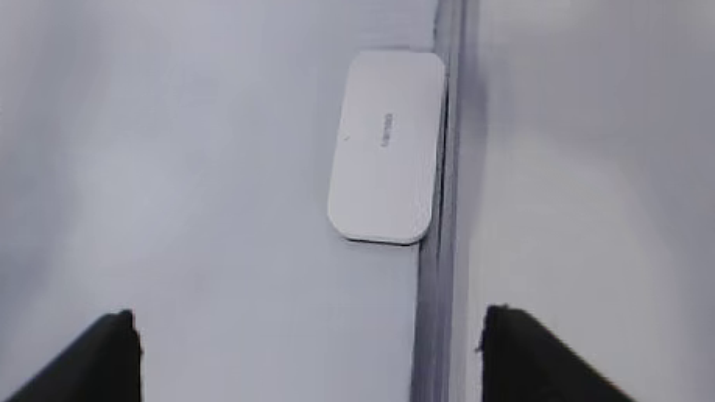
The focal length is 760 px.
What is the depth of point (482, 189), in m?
0.482
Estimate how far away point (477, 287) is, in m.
0.456
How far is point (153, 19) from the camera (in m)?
0.566
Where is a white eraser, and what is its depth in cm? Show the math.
Location: (380, 197)
Endpoints: (338, 140), (437, 151)
Size in the image = sqrt((437 - 338)**2 + (151 - 140)**2) = 100 px
Physical size ~ 6.1 cm
Distance = focal length * physical size / size in the image = 760 * 6.1 / 100 = 46.4 cm
